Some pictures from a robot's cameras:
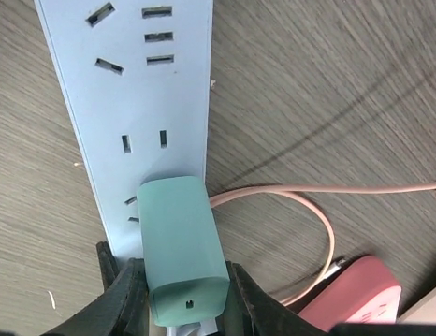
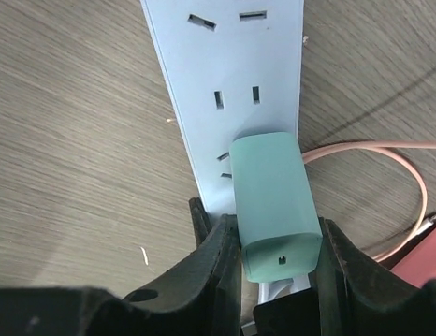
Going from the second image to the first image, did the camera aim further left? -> No.
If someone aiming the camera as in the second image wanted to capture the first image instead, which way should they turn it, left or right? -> Right.
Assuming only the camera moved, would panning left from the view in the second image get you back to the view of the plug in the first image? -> No.
